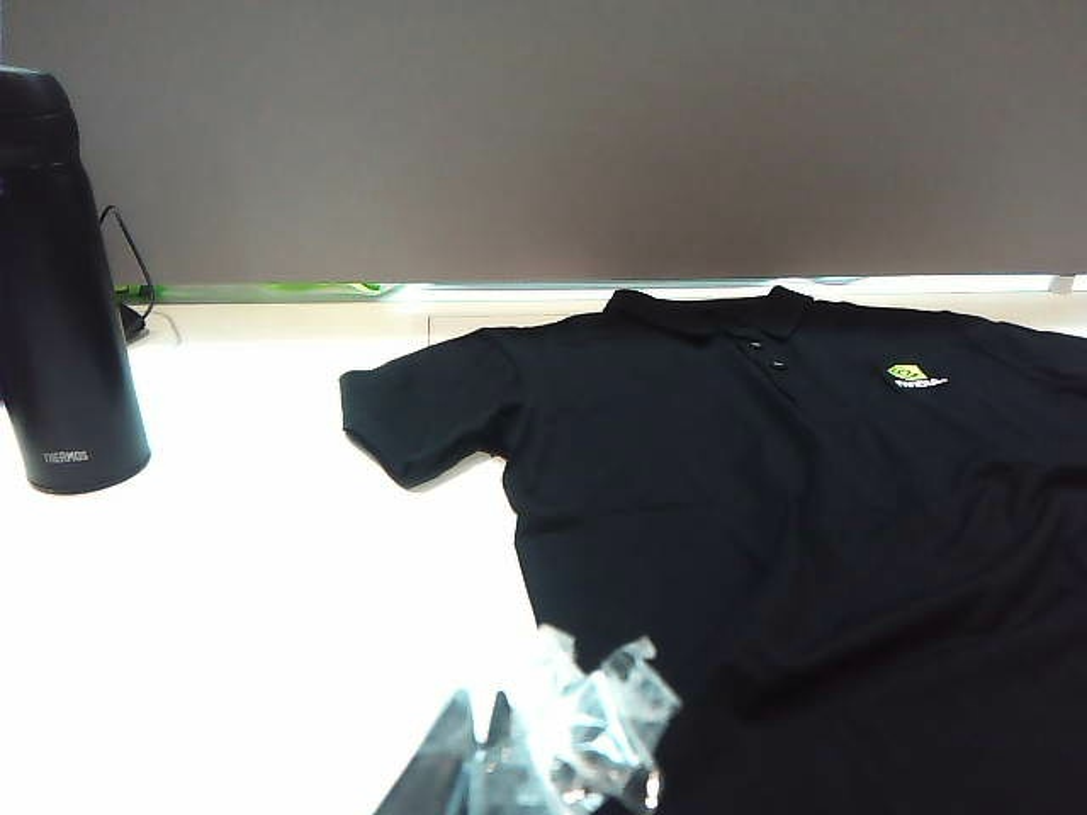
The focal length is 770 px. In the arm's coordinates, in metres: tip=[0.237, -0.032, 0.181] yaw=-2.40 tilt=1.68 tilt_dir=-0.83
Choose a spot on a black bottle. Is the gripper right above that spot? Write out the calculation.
Black bottle: pixel (58, 289)
Where the gripper would land: below the picture
Offset right in the picture ≈ -0.250 m
Offset up in the picture ≈ 0.320 m
Picture right, in the arm's axes = (cos(yaw), sin(yaw)) = (cos(-2.40), sin(-2.40)) = (-0.737, -0.675)
Picture up, in the arm's axes = (-sin(yaw), cos(yaw)) = (0.675, -0.737)
Move = offset right · picture right + offset up · picture up = -0.250 · (-0.737, -0.675) + 0.320 · (0.675, -0.737) = (0.400, -0.067) m
New position = tip + move = (0.237, -0.032) + (0.400, -0.067) = (0.637, -0.099) m
Distance to move = √(0.400² + (-0.067)²) = 0.406 m
Lined up (within 0.02 m)? 0.406 ≥ 0.02, so no
